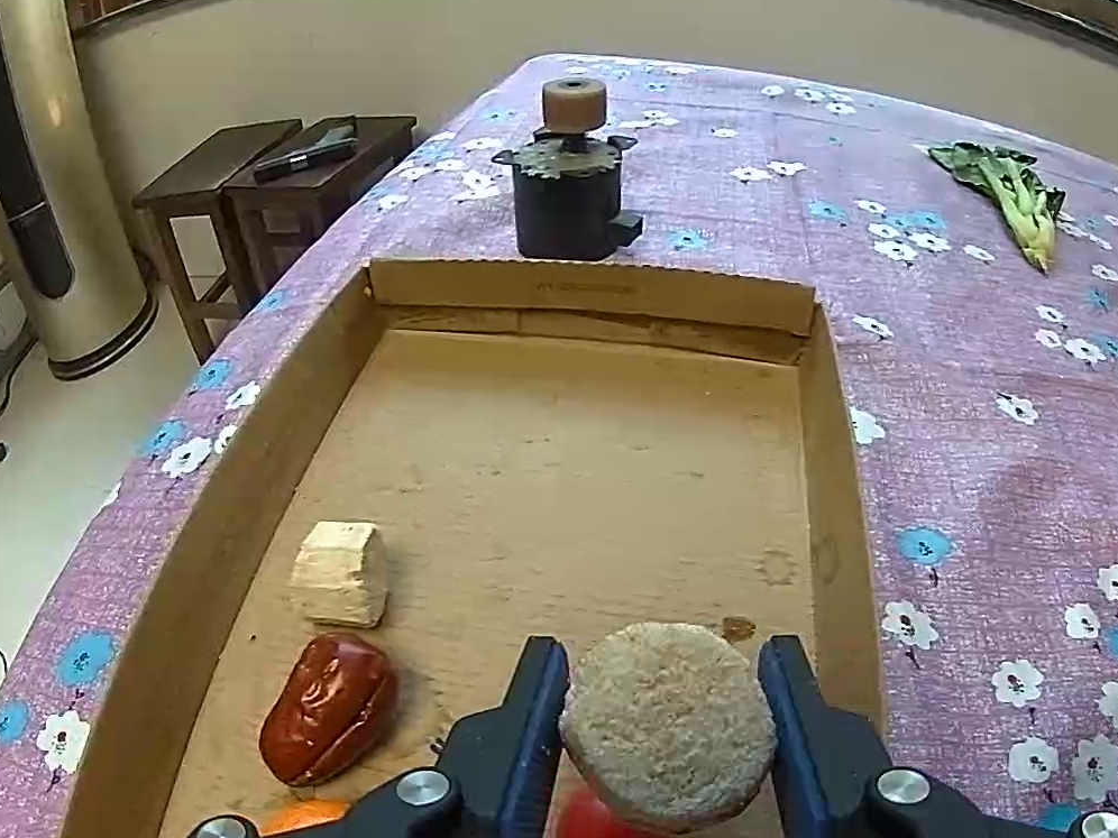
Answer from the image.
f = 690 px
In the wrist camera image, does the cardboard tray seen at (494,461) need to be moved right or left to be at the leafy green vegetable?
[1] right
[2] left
[1] right
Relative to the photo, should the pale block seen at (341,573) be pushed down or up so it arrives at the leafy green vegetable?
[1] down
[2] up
[2] up
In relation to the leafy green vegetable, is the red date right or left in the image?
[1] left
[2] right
[1] left
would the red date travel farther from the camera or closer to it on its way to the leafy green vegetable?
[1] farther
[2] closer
[1] farther
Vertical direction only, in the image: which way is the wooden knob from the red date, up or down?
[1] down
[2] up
[2] up
